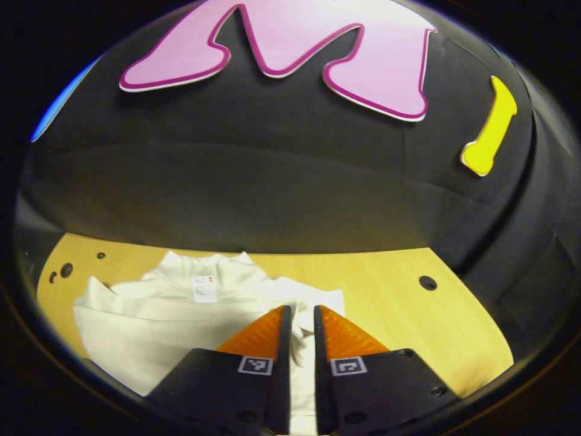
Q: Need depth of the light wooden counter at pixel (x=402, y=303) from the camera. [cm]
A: Roughly 28.2 cm.
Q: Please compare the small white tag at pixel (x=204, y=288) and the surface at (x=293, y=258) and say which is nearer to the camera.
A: The small white tag at pixel (x=204, y=288).
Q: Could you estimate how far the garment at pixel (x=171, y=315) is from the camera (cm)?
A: About 21.4 cm.
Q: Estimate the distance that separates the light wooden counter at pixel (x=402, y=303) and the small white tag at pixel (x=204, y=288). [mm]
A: Approximately 351 mm.
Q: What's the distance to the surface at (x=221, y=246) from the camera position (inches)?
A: 12.9 in.
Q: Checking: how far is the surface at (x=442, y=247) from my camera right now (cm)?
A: 45.5 cm, roughly.
